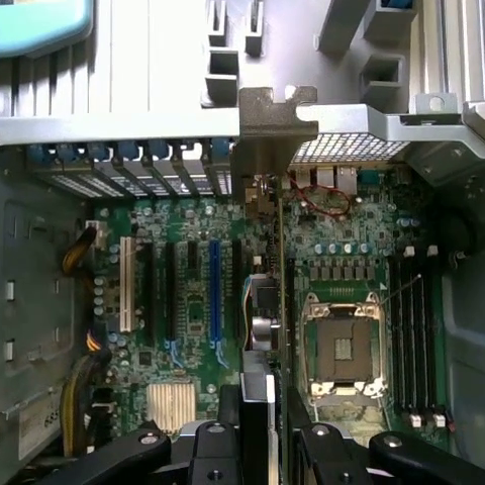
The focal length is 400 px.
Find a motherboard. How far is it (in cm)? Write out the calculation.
Location: (175, 260)
Edges: (94, 326), (440, 307)
Size in pixels = sqrt((440 - 94)^2 + (326 - 307)^2) = 347 px
Real size ≈ 31.8 cm
Distance = focal length * real size / size in pixels = 400 * 31.8 / 347 = 36.7 cm
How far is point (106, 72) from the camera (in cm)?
41.2
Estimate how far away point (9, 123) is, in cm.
23.1
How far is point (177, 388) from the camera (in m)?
0.365
